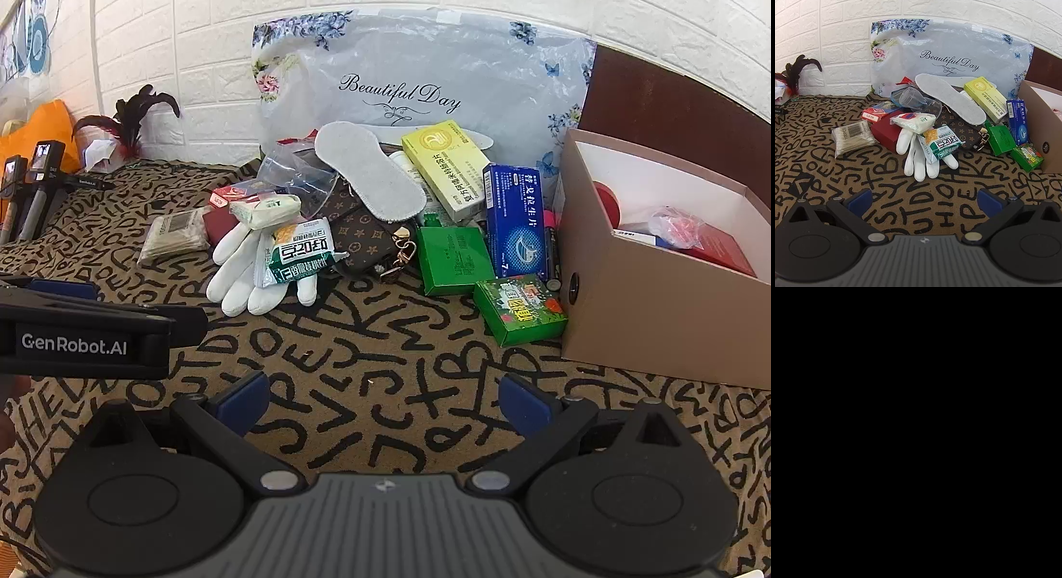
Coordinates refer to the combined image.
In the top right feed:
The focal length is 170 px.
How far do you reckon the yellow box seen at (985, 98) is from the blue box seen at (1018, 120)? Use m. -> 0.093 m or so.
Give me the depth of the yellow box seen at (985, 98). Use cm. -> Approximately 35.1 cm.
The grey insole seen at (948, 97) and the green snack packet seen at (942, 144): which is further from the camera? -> The more distant is the grey insole.
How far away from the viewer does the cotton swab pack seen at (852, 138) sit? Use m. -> The depth is 0.308 m.
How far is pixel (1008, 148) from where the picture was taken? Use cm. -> Roughly 30.4 cm from the viewpoint.
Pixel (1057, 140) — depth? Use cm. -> Its depth is about 24.1 cm.
